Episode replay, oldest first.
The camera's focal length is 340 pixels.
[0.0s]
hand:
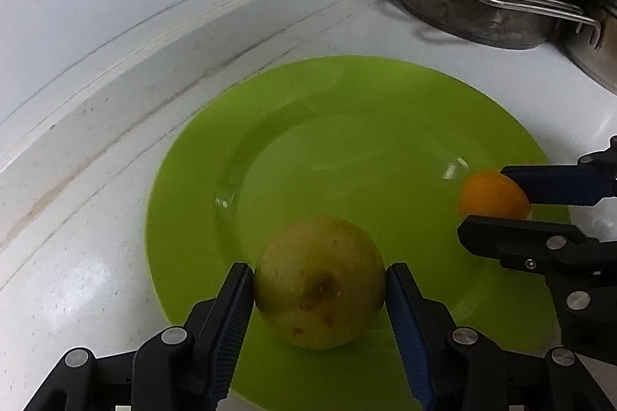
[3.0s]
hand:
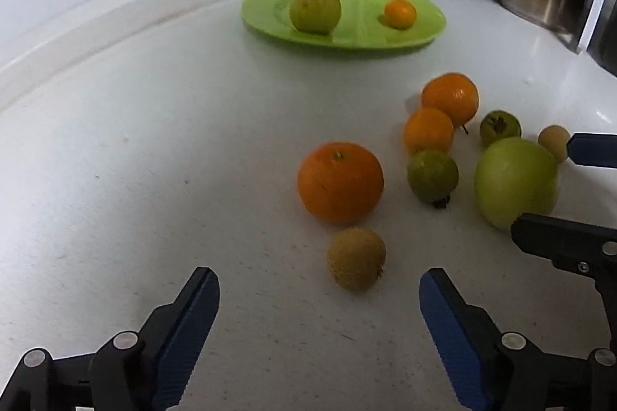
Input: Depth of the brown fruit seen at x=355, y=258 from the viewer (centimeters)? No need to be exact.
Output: About 14 cm
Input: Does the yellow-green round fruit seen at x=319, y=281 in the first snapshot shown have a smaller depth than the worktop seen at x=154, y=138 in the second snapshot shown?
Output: Yes
